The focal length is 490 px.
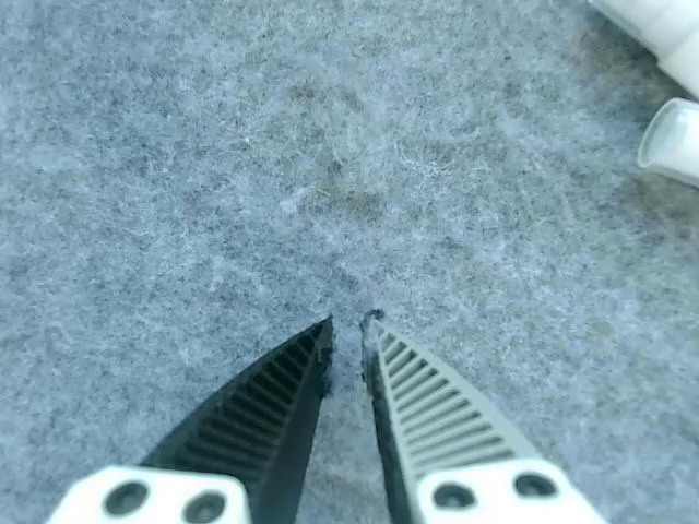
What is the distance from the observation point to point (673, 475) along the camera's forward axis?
0.405 ft

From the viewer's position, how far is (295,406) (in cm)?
10.2

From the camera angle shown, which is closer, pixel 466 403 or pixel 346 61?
pixel 466 403

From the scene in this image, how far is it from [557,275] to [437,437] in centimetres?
6.3

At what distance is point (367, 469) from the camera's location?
0.131m

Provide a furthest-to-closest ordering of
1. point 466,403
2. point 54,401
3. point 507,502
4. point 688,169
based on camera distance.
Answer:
point 54,401 > point 688,169 > point 466,403 > point 507,502

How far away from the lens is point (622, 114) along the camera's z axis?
12.9 cm

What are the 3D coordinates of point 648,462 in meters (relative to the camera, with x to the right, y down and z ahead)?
(0.075, 0.051, 0.124)

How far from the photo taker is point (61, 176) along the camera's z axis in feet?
0.477

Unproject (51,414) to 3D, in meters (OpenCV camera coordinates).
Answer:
(-0.085, 0.044, 0.142)

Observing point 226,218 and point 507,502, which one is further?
point 226,218

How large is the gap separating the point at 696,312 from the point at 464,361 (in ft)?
0.194

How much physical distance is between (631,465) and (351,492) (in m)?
0.072

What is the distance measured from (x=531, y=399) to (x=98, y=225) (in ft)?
0.423

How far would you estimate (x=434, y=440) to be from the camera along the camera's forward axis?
87mm

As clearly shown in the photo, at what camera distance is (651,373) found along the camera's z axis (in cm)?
12.5

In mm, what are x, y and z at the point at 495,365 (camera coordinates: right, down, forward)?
(38, 27, 129)

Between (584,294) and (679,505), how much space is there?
5.8cm

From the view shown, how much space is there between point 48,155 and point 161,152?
0.035 m

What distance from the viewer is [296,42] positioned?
0.456 ft

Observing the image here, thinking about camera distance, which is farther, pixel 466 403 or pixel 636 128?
pixel 636 128

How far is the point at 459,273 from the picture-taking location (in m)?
0.131

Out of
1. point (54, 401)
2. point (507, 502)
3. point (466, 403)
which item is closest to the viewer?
point (507, 502)
